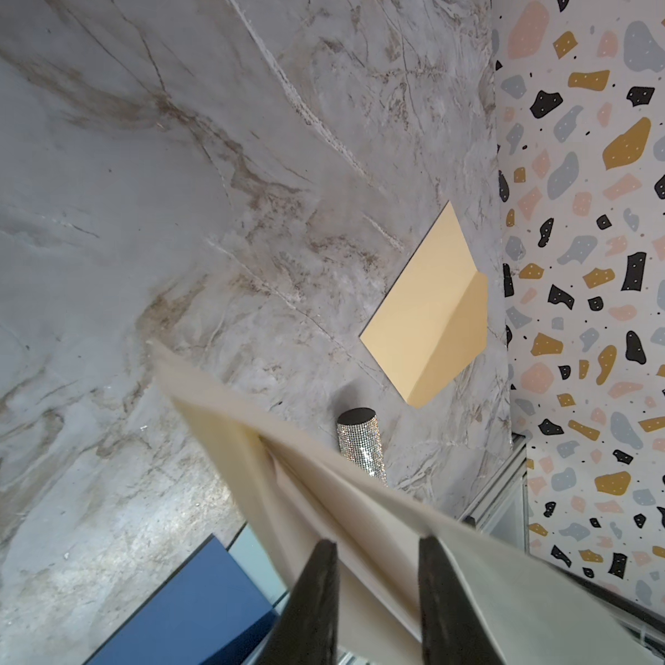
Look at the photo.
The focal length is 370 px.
The separation between the fingertips and the yellow-tan envelope measures 37.2 cm.
